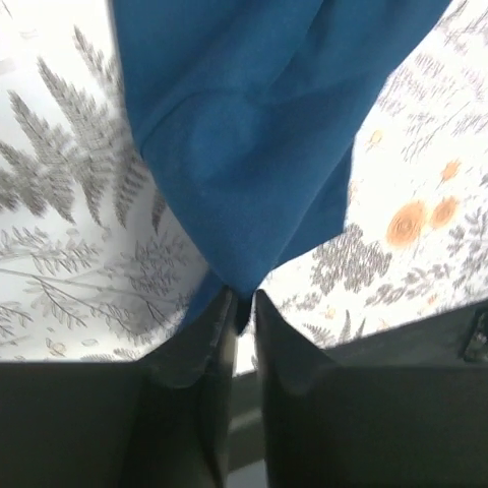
| jaw tip to the navy cloth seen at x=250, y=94 distance | 0.09 metres. |
